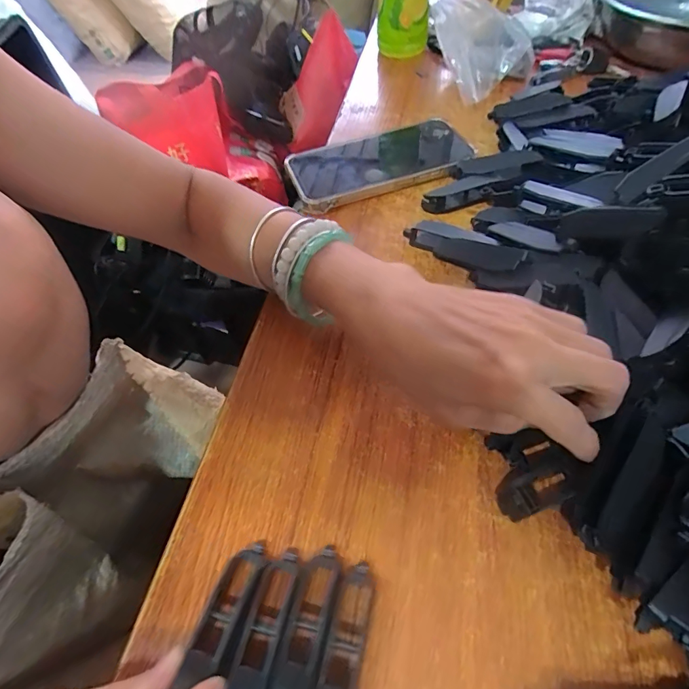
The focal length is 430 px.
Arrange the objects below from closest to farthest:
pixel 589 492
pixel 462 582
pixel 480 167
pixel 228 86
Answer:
pixel 462 582, pixel 589 492, pixel 480 167, pixel 228 86

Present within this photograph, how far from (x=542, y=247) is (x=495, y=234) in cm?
4.1

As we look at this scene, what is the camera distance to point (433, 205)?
1.183 feet

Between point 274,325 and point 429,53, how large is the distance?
45.2 centimetres

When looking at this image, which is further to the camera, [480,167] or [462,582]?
[480,167]

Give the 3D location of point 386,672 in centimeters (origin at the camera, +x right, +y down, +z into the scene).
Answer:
(1.9, 14.6, 19.1)

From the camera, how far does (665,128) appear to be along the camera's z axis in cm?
36.3

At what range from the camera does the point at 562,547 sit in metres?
0.217

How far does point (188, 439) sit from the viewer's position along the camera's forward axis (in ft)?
1.045

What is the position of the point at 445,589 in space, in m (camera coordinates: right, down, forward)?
(0.049, 0.119, 0.209)

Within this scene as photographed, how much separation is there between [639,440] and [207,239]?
0.922 feet

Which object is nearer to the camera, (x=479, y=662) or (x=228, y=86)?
(x=479, y=662)

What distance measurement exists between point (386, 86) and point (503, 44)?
12.9 cm

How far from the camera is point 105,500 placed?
1.374 feet

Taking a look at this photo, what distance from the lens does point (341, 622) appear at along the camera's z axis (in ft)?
0.667

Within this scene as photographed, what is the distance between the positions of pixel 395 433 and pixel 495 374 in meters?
0.088

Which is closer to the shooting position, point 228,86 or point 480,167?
point 480,167

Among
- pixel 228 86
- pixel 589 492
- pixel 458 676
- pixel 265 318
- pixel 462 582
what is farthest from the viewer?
pixel 228 86

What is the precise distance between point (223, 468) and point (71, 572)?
179mm

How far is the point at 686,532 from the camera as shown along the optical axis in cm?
18.1

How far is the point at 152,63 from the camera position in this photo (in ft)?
6.732

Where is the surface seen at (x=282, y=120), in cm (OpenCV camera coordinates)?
(-11.9, -43.2, 82.9)

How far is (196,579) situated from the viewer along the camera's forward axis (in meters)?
0.216
